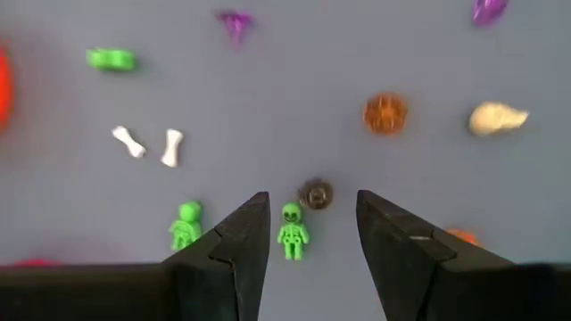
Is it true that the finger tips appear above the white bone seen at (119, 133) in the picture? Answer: no
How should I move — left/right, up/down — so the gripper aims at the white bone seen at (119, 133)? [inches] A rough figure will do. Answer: 5 inches left, 0 inches up
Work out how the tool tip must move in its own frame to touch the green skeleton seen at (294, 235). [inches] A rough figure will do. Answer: 0 inches left, 2 inches down, 2 inches forward
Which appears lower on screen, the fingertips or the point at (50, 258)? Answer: the point at (50, 258)
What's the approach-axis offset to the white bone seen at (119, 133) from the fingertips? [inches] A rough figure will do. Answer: around 4 inches
